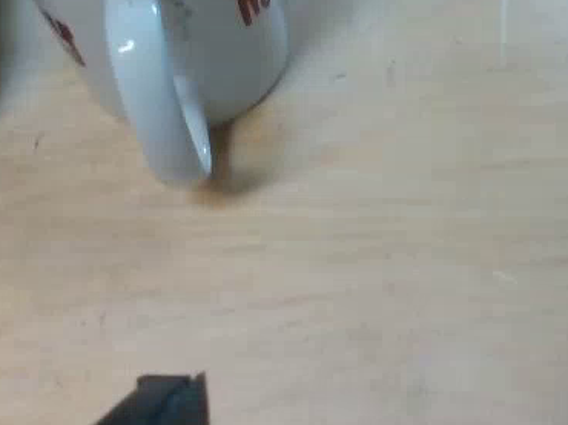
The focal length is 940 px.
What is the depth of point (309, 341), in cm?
30.9
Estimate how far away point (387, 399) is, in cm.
29.7
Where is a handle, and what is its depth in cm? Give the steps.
Pixel: (163, 106)
Edge pixels: (119, 91), (176, 70)
Span in pixels = √((176 − 119)² + (91 − 70)²) = 61 px
Real span ≈ 1.8 cm
Depth = focal length × real span / span in pixels = 940 × 1.8 / 61 = 27.7 cm
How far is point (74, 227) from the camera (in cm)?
33.5
